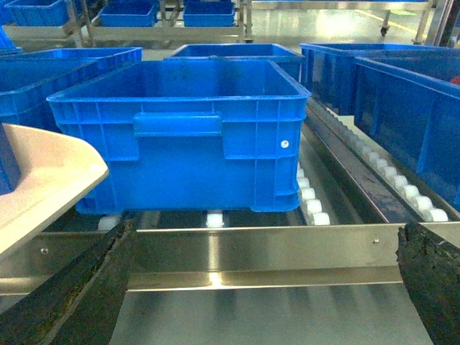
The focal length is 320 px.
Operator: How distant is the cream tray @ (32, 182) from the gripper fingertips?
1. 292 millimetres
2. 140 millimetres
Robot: 1.
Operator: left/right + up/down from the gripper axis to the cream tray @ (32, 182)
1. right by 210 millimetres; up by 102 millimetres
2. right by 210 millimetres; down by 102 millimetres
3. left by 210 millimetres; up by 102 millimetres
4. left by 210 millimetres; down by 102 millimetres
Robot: 4.
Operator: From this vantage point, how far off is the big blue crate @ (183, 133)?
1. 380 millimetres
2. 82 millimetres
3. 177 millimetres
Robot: 1.
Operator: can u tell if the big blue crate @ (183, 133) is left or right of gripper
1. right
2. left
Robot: 2.
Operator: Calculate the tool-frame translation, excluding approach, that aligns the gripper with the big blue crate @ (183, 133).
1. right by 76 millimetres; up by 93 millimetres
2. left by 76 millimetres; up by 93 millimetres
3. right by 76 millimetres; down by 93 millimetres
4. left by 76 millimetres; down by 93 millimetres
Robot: 4.
